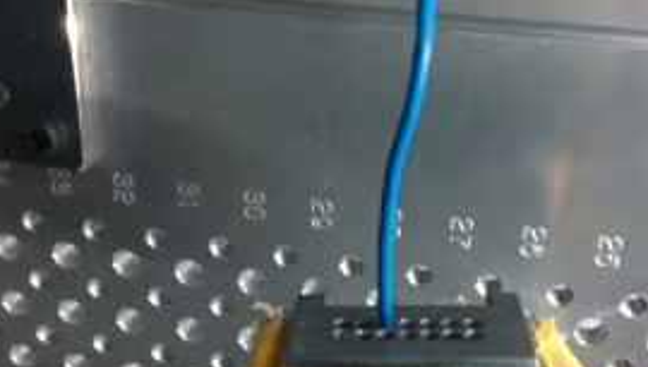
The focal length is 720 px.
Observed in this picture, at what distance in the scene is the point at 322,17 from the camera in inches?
7.47

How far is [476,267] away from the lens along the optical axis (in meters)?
0.20

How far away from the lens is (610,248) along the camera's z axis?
0.613ft

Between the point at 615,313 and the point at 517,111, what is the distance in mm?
63

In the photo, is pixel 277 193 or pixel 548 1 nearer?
pixel 548 1

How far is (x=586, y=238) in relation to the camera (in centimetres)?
18.8

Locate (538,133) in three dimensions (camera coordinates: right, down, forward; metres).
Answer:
(0.055, -0.013, 0.183)

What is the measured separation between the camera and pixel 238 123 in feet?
0.67

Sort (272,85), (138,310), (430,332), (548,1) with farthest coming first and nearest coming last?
1. (138,310)
2. (272,85)
3. (548,1)
4. (430,332)

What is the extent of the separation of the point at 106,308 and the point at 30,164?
0.162ft

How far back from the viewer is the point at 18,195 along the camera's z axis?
231 mm

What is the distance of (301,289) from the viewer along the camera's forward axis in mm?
215

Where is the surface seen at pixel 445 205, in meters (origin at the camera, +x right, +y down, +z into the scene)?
(0.033, 0.006, 0.196)

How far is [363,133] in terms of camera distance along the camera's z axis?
196 mm

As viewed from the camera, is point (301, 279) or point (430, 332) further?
point (301, 279)

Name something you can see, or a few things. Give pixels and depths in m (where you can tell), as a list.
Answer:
- black connector block (411,337): 0.119 m
- blue cable (402,152)

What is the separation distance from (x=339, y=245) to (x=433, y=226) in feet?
0.09

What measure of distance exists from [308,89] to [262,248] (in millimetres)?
49
